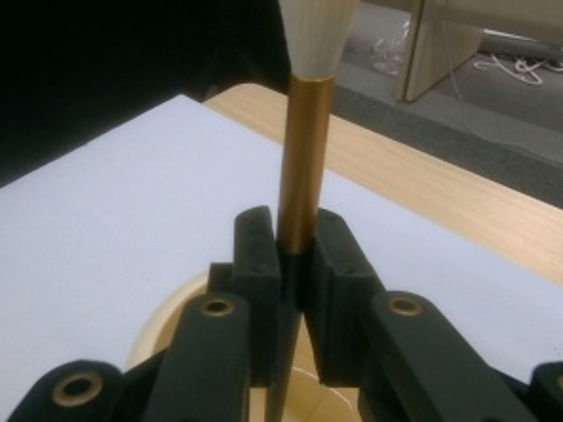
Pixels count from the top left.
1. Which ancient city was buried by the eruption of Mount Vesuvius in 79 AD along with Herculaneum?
Pompeii was buried along with Herculaneum.
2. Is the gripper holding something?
Yes, the gripper is holding a brush between its jaws.
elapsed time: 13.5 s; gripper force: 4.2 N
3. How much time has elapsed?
The elapsed time is 13.5 s.
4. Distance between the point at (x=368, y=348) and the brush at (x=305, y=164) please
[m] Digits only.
0.036
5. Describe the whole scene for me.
A dark gripper holds a brush upright, with its pale bristles at the top, over a round, yellowish container. Below is a white surface next to a light wood-grain edge. In the background there is a grey floor with some white cables, and a dark area at the upper left.
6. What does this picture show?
It shows a black gripper holding a brush with pale bristles and a gold-coloured band above a round container on a white surface.
